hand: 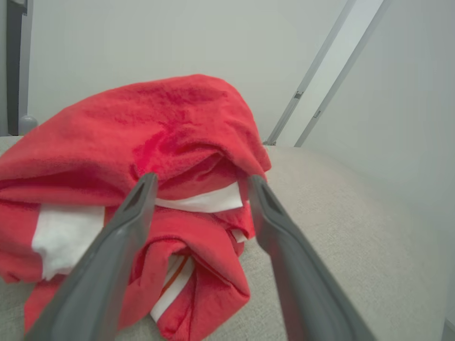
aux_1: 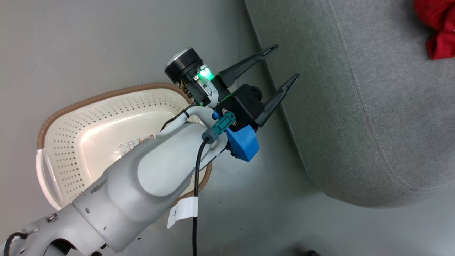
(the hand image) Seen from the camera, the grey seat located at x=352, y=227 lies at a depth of 41.6 centimetres.
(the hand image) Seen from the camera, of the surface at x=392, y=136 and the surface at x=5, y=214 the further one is the surface at x=392, y=136.
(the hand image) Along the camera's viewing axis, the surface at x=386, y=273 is 35.1 centimetres out.
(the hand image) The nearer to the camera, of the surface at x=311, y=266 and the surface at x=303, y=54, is the surface at x=311, y=266.
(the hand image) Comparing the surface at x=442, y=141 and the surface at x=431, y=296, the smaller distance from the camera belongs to the surface at x=431, y=296.
